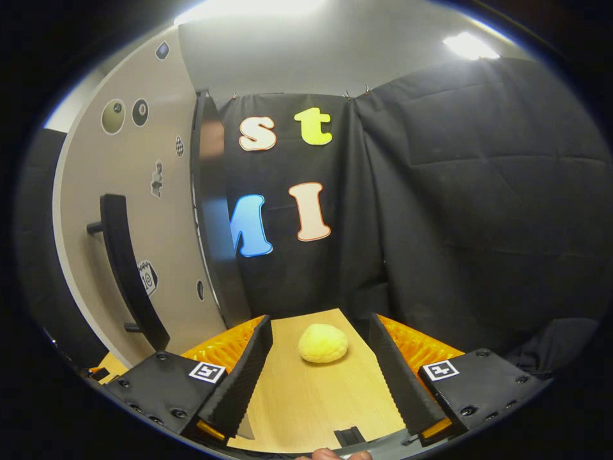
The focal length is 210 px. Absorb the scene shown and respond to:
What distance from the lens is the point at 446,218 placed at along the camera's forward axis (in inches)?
25.87

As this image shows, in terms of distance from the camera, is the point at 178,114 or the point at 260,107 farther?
the point at 260,107

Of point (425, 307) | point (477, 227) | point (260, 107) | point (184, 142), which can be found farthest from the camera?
point (260, 107)

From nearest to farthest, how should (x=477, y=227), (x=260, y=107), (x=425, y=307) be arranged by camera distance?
(x=477, y=227) < (x=425, y=307) < (x=260, y=107)

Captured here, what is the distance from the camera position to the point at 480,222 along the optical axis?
0.534 m

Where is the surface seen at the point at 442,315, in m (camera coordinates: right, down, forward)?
(0.569, 0.407, 0.648)

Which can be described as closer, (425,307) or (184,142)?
(184,142)

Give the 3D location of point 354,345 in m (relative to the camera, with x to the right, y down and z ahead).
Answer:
(0.160, 0.450, 0.584)

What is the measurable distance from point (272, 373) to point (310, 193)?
86.6 centimetres

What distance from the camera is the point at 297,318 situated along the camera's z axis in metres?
0.874

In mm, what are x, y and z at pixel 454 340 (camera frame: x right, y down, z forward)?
(628, 535, 576)

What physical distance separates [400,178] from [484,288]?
646mm

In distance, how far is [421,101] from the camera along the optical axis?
0.658 m

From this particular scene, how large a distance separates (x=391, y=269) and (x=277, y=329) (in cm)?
59.7

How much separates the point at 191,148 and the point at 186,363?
1.517ft

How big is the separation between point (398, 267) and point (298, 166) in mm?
723

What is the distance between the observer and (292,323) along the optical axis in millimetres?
831

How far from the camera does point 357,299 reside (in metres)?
0.992

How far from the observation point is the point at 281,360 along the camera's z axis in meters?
0.549

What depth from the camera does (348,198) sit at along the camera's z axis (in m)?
0.993

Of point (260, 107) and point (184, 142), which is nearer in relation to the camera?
point (184, 142)

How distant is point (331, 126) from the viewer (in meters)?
1.021

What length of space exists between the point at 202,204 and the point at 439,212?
0.799m
